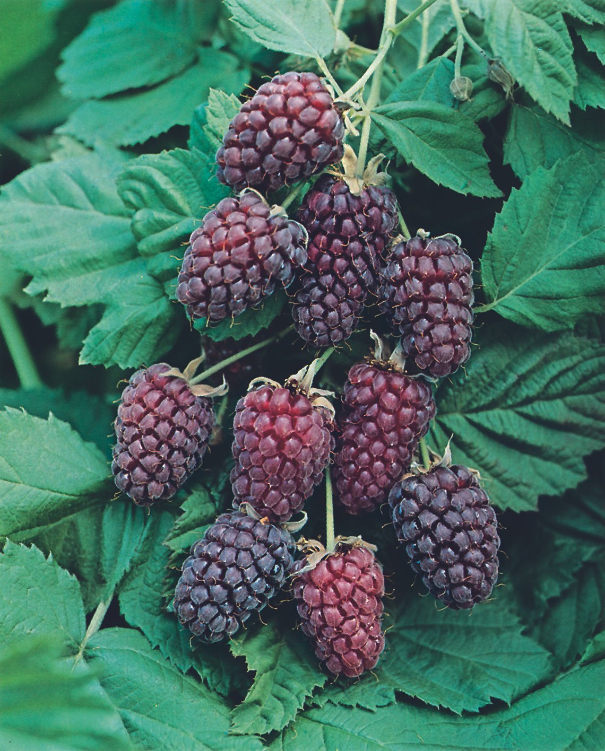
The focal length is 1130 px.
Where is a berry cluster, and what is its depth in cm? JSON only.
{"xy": [302, 410], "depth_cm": 25.3}
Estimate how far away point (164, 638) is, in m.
0.280
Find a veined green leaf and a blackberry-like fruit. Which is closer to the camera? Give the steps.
Veined green leaf: pixel (155, 103), depth ~ 34.0 cm
Blackberry-like fruit: pixel (340, 256), depth ~ 25.2 cm
Compare the depths: 25.2 < 34.0
Answer: blackberry-like fruit
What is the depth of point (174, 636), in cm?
27.9
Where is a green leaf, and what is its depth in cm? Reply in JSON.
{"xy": [450, 658], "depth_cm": 28.8}
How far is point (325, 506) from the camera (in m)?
0.281
